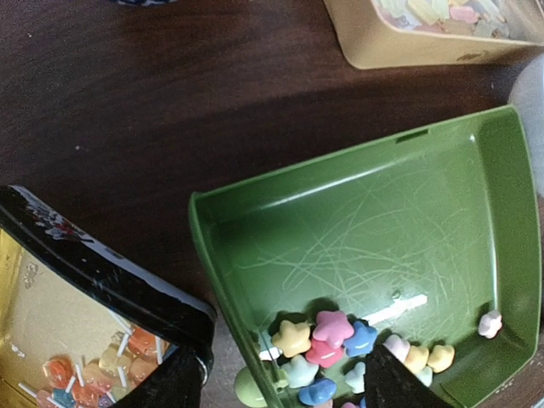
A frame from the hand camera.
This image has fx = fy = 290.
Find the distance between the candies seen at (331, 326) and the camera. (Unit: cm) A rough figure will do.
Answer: 15 centimetres
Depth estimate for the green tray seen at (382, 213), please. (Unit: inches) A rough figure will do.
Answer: 7 inches
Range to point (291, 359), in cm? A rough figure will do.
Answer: 16 centimetres
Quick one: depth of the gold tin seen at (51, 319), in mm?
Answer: 140 millimetres
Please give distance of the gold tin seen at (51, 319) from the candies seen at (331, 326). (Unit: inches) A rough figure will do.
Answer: 7 inches
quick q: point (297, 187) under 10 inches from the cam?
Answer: yes
